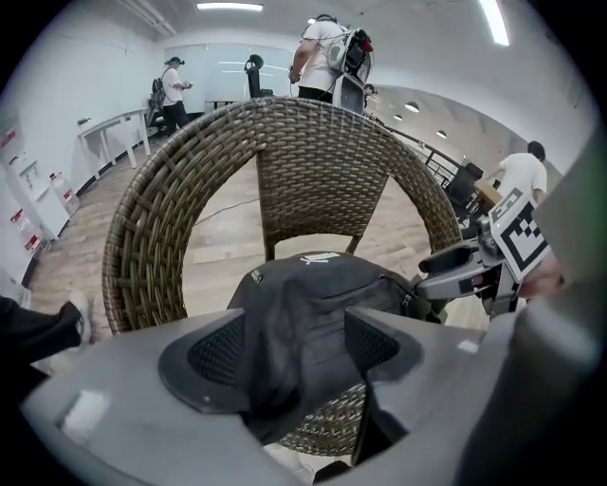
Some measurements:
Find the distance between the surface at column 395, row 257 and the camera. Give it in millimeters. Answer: The camera is 1047 mm from the surface at column 395, row 257.
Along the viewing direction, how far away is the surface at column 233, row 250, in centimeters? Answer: It's 85.0 cm away.
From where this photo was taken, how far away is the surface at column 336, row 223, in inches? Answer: Maybe 12.8 in.
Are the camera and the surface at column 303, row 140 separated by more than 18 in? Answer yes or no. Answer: no
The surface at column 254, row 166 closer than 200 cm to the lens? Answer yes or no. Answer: yes
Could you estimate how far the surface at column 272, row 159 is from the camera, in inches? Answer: The camera is 8.1 in from the surface at column 272, row 159.
